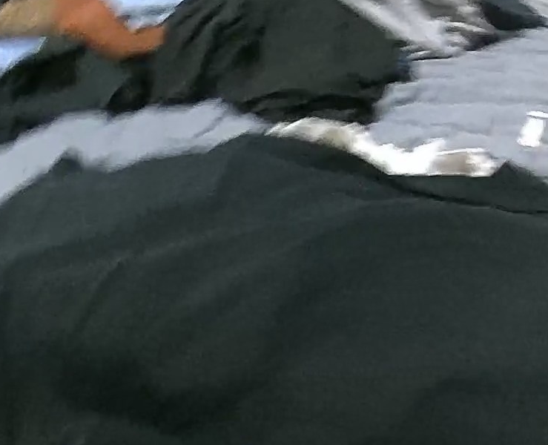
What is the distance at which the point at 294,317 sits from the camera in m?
0.22

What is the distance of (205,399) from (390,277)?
0.316 ft

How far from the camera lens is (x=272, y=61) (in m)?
0.57

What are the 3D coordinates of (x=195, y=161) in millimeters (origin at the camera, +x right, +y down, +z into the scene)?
(-52, -42, 372)

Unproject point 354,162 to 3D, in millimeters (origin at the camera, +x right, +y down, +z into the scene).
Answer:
(51, -38, 344)

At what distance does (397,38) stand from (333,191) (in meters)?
0.37

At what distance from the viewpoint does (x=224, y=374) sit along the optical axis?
0.20 meters

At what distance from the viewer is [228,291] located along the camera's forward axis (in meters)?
0.23

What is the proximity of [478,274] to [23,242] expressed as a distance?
252 millimetres

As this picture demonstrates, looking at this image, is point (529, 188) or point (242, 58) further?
point (242, 58)

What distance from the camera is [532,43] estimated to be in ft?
2.24

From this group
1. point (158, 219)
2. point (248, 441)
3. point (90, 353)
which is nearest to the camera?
point (248, 441)

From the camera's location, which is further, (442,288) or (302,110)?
(302,110)

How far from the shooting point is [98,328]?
0.714ft

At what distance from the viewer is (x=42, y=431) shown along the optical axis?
19.1 centimetres

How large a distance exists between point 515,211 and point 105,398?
245mm

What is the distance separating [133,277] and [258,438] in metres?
0.09

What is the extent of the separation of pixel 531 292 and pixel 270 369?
0.12 metres

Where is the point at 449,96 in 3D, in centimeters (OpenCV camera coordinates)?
(17.5, -12.8, 51.9)

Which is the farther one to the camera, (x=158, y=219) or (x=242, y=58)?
(x=242, y=58)

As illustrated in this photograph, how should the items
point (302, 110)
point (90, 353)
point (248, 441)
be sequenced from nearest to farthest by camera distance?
point (248, 441)
point (90, 353)
point (302, 110)

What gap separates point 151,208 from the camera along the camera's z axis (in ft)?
1.05

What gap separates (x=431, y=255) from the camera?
24.7 cm
